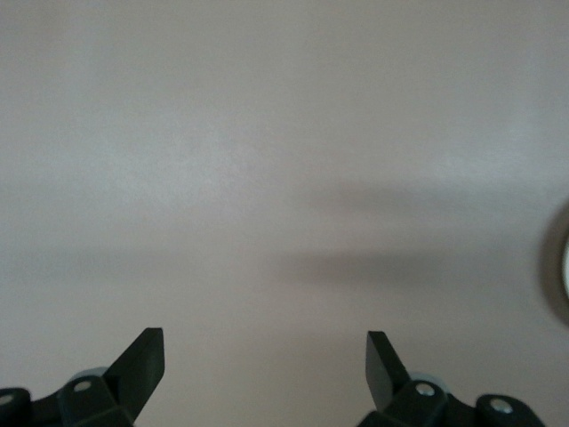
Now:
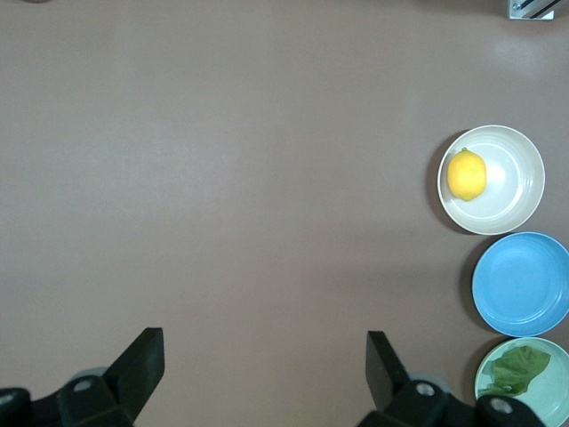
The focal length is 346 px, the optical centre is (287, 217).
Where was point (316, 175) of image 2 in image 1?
[369, 244]
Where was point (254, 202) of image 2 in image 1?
[272, 281]
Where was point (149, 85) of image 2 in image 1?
[114, 97]
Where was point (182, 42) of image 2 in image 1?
[166, 28]
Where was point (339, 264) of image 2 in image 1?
hidden
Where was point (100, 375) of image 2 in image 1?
on the gripper
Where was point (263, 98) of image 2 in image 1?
[291, 121]
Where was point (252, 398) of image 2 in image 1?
out of view
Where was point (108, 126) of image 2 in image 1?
[52, 159]
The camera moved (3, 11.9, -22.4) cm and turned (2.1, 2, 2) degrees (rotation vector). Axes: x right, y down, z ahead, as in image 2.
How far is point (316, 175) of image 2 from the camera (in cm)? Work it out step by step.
Match in image 1: (369, 244)
Lens distortion: small
With the camera's turn undone = (369, 244) rotated by (-2.1, -2, -2) degrees = (358, 254)
Parallax in y = 254 - 175 = 79 px
Pixels from centre = 254 - 217 = 37 px
Depth = (focal length × move down - pixels from centre × move ahead) / parallax = (346 × 11.9 - 37 × (-22.4)) / 79 = (4117.4 - (-828.8)) / 79 = 4946.2 / 79 = 62.6 cm
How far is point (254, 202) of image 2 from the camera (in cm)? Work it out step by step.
Match in image 1: (272, 281)
Lens distortion: small
With the camera's turn undone = (272, 281) rotated by (-2.1, -2, -2) degrees = (262, 295)
Parallax in y = 295 - 202 = 93 px
Pixels from centre = 295 - 217 = 78 px
Depth = (focal length × move down - pixels from centre × move ahead) / parallax = (346 × 11.9 - 78 × (-22.4)) / 93 = (4117.4 - (-1747.2)) / 93 = 5864.6 / 93 = 63.1 cm
